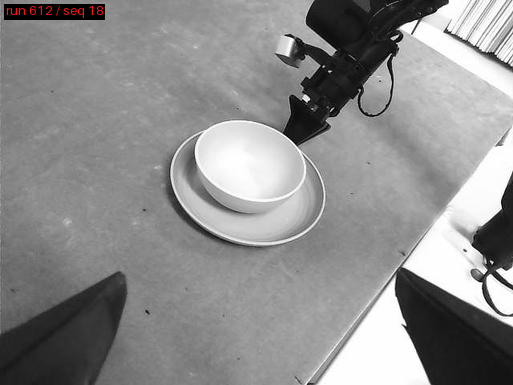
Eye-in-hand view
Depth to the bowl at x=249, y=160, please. The distance between the lens and the bowl at x=249, y=160 is 49.9 centimetres.
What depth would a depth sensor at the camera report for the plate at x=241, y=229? The depth at the plate at x=241, y=229 is 43.3 centimetres.
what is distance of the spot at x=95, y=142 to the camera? In this image, the depth of the spot at x=95, y=142 is roughly 47.4 centimetres.
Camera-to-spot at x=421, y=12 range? The depth at the spot at x=421, y=12 is 43.1 centimetres.
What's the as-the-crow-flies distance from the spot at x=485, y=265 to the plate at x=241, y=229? The distance separating the spot at x=485, y=265 and the plate at x=241, y=229 is roughly 34.1 centimetres.
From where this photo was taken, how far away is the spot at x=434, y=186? The spot at x=434, y=186 lies at roughly 57.7 centimetres from the camera.
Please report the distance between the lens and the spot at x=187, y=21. The picture puts the spot at x=187, y=21 at a depth of 72.2 centimetres.
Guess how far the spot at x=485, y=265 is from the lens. Relative to the camera, the spot at x=485, y=265 sits at a depth of 50.1 centimetres.
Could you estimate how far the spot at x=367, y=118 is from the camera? The estimated depth of the spot at x=367, y=118 from the camera is 65.5 centimetres.
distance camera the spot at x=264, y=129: The depth of the spot at x=264, y=129 is 48.3 centimetres.
